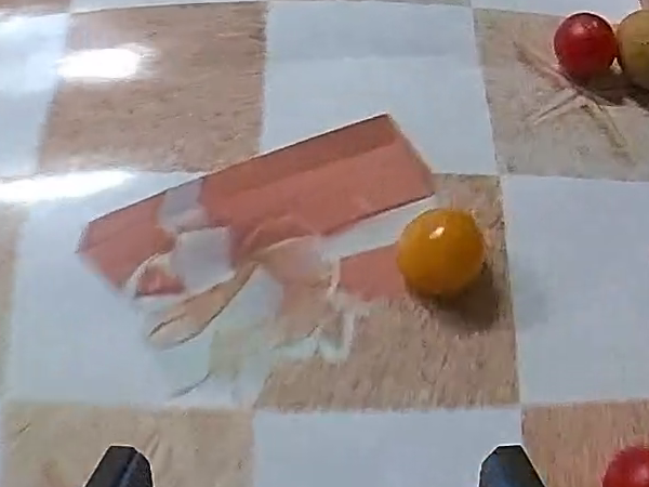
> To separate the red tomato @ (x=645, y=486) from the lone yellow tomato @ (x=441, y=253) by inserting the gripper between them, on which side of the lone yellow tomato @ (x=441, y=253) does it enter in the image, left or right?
Right
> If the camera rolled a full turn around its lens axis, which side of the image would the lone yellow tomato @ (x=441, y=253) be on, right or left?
Right
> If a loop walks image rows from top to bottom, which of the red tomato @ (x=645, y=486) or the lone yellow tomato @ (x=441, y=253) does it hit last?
The red tomato
